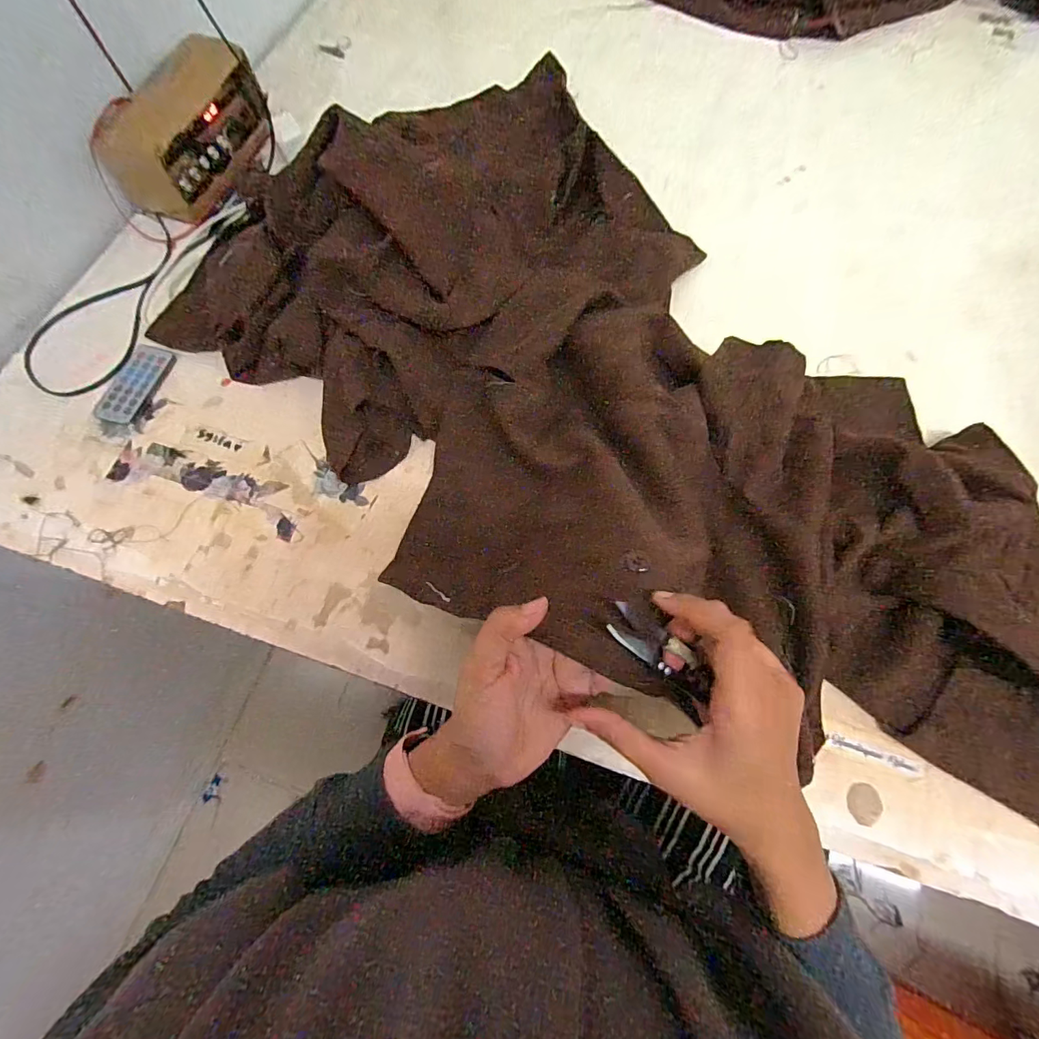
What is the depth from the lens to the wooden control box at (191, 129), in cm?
52.1
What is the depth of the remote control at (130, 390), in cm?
46.2
